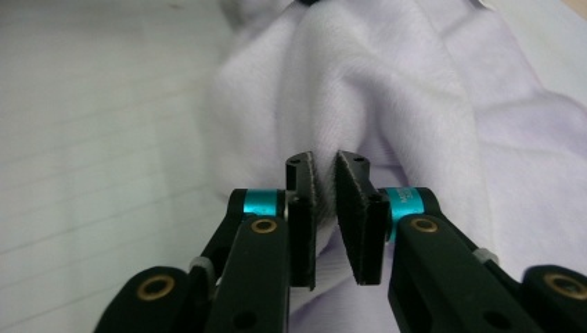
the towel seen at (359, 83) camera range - 14.3 cm
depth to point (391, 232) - 8.2 cm
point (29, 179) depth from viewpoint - 17.9 cm
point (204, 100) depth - 21.4 cm
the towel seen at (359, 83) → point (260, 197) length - 8.5 cm
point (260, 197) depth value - 8.7 cm
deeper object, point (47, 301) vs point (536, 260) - point (536, 260)
